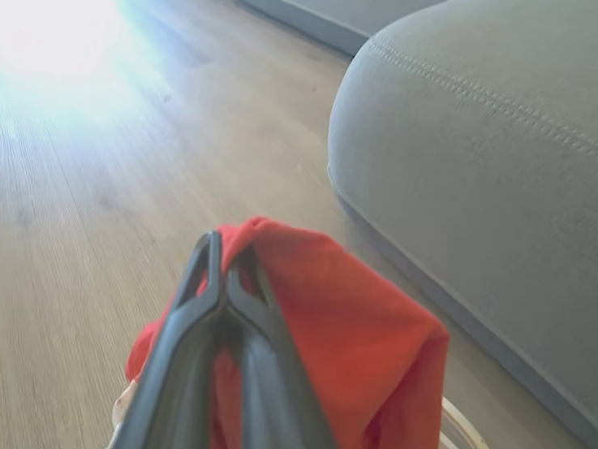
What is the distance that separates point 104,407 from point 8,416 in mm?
135

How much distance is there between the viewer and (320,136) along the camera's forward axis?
36.04 inches

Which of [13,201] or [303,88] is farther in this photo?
[303,88]

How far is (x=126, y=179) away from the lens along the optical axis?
81.0 cm

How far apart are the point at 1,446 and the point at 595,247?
2.254 feet

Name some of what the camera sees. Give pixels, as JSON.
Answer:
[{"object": "clothing", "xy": [344, 321]}]

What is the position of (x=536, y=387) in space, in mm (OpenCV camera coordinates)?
(256, 177, 479)

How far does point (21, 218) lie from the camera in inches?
28.81

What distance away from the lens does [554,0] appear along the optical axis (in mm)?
465

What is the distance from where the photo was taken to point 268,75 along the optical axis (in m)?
1.113

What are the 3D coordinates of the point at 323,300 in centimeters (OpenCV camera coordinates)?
(0.6, 2.0, 11.0)

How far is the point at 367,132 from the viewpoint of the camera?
51.3 centimetres

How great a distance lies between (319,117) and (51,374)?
75.8 centimetres

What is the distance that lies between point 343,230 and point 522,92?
388 millimetres

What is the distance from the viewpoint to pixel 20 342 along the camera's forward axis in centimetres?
56.3

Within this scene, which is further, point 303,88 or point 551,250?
point 303,88

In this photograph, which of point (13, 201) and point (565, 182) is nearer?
point (565, 182)

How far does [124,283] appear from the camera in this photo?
638 millimetres
